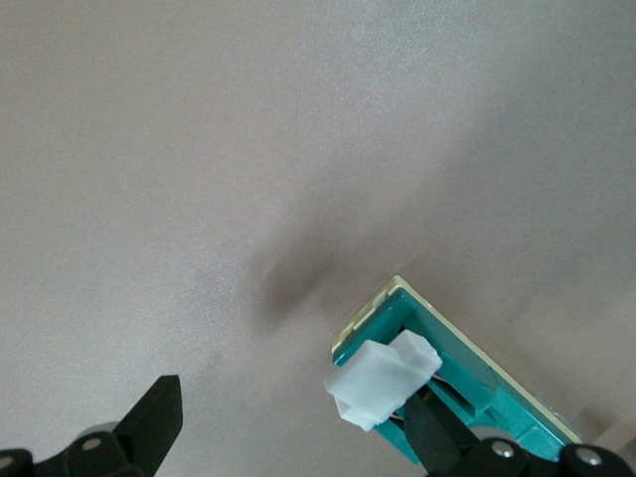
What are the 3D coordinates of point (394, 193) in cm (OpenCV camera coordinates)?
(3.3, -2.1, 17.2)

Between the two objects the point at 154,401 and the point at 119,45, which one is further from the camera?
the point at 119,45

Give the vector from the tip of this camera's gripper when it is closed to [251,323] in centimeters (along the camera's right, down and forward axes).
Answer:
(-2.3, -1.8, 2.7)

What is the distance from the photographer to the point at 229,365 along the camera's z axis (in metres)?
0.196

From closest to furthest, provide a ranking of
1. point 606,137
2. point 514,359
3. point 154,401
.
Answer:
1. point 154,401
2. point 606,137
3. point 514,359

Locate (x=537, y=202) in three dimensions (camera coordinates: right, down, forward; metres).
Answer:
(0.094, -0.016, 0.166)

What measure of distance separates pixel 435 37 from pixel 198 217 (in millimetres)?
131

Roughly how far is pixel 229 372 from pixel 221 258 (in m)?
0.060

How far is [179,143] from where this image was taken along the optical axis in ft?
0.584

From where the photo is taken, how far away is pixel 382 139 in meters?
0.168

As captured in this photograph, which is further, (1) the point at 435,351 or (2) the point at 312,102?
(2) the point at 312,102

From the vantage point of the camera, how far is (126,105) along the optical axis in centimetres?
17.7

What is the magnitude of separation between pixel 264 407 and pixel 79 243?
0.126 meters

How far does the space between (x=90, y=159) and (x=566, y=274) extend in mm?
228

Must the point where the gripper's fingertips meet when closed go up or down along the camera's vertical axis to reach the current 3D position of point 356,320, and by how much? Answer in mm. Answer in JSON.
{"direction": "up", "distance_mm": 22}

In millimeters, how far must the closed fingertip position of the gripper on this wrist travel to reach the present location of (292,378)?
32

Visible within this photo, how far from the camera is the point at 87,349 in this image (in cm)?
20.4

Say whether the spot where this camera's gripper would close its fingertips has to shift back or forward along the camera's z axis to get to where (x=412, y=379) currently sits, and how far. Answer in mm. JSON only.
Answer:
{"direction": "back", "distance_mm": 34}

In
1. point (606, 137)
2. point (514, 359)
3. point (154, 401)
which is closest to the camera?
point (154, 401)

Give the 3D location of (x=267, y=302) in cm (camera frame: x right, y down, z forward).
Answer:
(-2.6, 3.0, 18.8)

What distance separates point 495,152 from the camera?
0.164 metres

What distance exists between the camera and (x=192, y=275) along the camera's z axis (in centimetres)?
18.9

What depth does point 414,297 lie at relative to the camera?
172mm

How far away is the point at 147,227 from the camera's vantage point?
0.614ft

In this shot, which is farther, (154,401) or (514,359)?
(514,359)

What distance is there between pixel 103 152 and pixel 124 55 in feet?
0.150

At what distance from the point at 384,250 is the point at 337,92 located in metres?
0.073
